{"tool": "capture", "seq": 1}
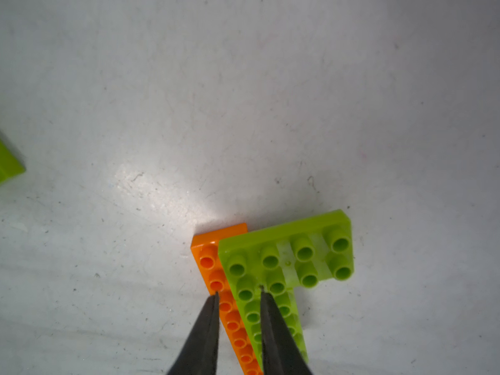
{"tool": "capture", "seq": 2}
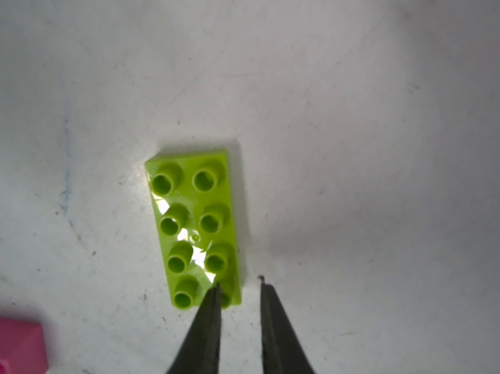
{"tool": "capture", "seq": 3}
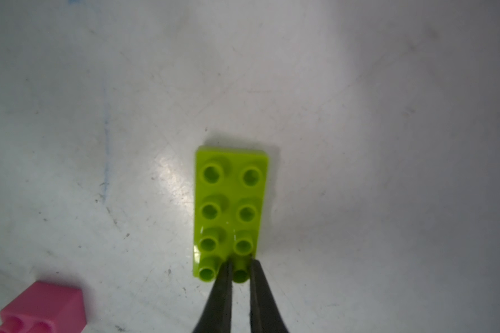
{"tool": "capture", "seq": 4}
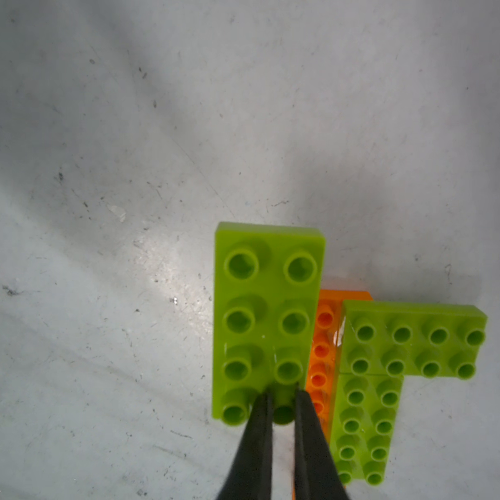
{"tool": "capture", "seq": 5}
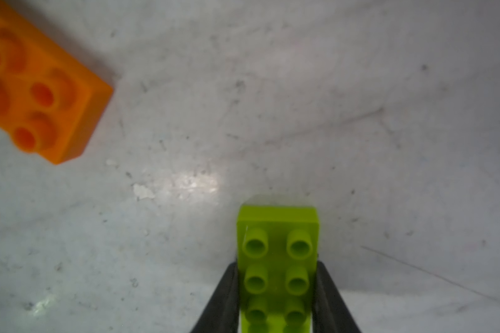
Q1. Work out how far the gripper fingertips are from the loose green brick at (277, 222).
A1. about 3.3 centimetres

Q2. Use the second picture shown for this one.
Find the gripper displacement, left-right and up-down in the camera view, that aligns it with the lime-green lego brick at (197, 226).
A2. left by 1.8 centimetres and up by 2.3 centimetres

